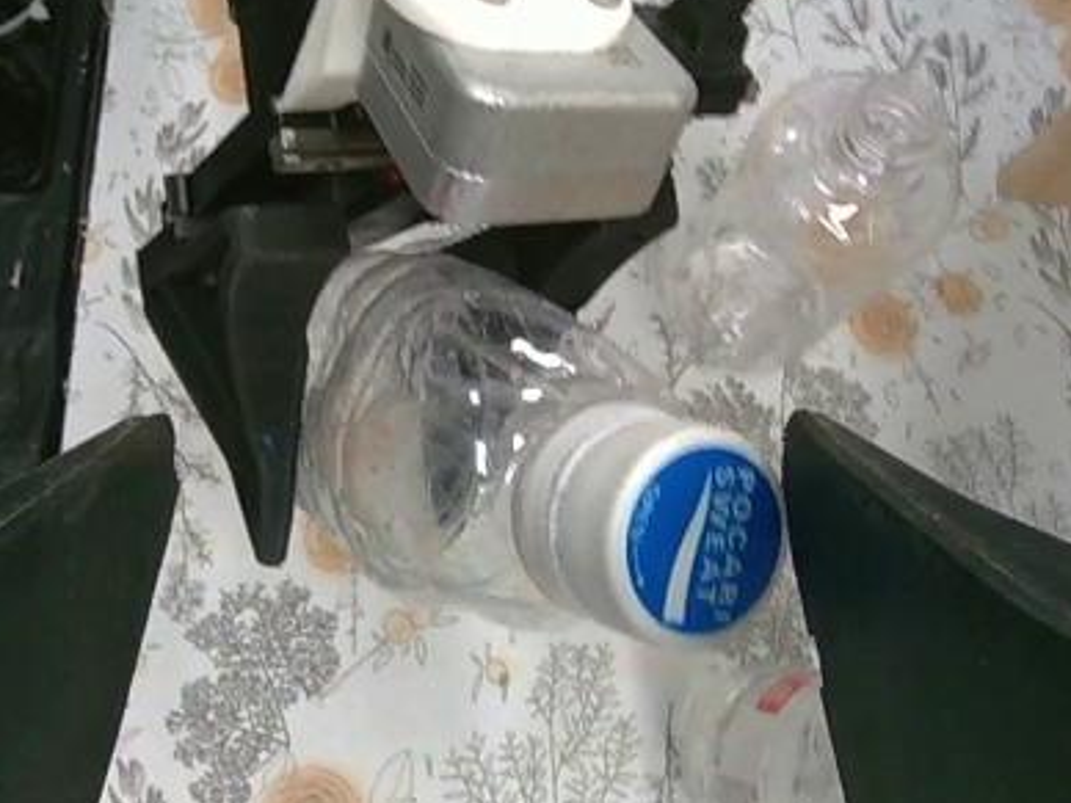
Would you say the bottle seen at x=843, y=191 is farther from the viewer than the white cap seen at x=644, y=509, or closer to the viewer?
Farther
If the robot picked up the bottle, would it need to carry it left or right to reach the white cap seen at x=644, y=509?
Left
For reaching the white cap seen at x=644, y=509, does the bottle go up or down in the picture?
Down
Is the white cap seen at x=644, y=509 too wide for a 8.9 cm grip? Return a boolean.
False
